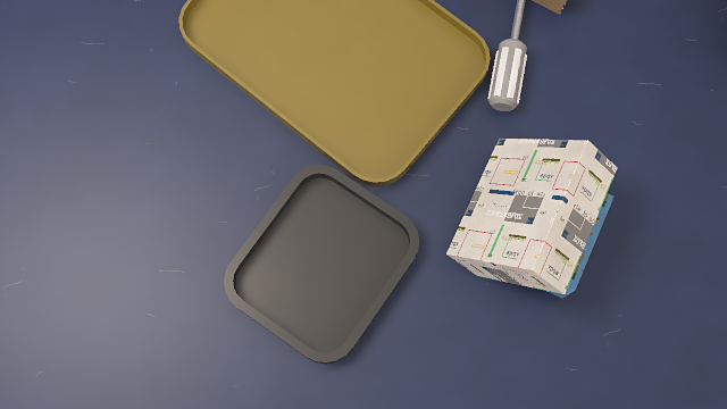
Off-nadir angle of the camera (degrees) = 14
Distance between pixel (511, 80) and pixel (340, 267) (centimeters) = 21.5
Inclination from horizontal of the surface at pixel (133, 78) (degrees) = 0
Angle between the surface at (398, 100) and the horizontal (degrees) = 0
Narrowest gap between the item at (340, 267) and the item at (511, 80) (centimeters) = 12.4
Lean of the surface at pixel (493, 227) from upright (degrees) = 41
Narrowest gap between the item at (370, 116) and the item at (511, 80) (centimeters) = 0.4
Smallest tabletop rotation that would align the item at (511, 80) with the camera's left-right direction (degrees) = 78
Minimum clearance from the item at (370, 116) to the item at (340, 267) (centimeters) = 0.5
